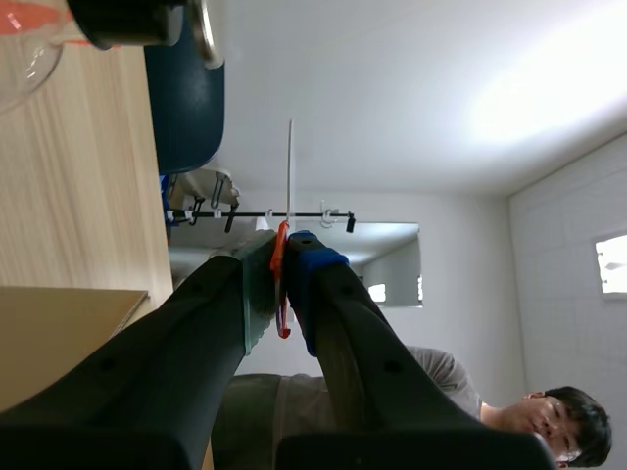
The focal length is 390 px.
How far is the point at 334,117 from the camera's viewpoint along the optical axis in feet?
5.566

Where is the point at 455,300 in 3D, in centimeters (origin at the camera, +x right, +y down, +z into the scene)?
(90.8, 45.2, 255.8)

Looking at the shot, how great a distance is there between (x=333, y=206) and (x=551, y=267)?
1.389 metres

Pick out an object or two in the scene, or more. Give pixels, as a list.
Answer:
- paddle (290, 165)
- flask (24, 54)
- person (529, 416)

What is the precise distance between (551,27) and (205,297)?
1.467 meters

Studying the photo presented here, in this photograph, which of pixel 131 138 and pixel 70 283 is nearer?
pixel 70 283

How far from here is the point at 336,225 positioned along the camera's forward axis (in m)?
2.611

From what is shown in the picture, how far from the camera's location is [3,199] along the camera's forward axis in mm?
245

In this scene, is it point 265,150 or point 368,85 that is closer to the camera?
point 368,85

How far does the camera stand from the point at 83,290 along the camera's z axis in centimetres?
19.9

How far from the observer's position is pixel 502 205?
105.68 inches

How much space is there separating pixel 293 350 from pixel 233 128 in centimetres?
139.0

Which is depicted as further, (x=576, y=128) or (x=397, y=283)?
(x=397, y=283)

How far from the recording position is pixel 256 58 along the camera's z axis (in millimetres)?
1317

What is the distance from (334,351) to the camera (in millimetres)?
84

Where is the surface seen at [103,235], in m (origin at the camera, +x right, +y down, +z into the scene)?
(-0.212, 0.003, 0.372)

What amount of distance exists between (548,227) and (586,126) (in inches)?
28.58

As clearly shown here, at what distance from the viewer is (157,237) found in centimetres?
51.4
